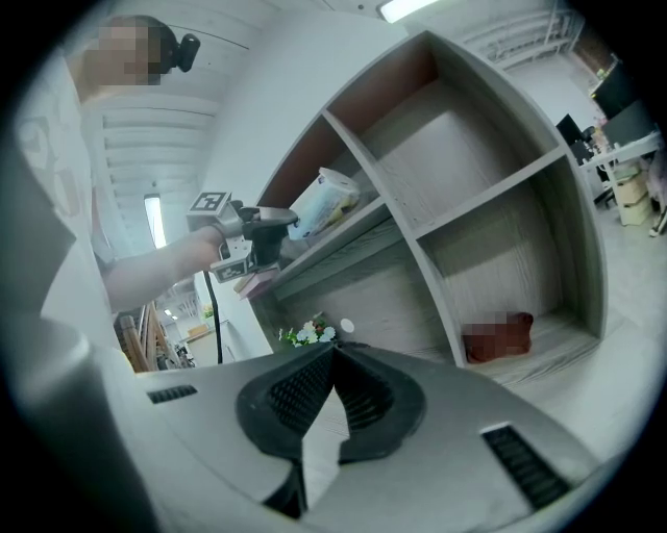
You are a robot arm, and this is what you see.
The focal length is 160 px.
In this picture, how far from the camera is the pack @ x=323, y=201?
25.7 cm
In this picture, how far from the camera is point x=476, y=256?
24.5 cm
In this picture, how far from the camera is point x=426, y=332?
33.3 cm
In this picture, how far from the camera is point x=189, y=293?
324.2 cm
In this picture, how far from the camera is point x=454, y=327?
20.4 cm
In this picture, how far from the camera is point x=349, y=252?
39.9 cm
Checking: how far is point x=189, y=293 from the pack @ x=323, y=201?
492.6 cm
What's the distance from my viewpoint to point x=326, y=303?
50.7 cm
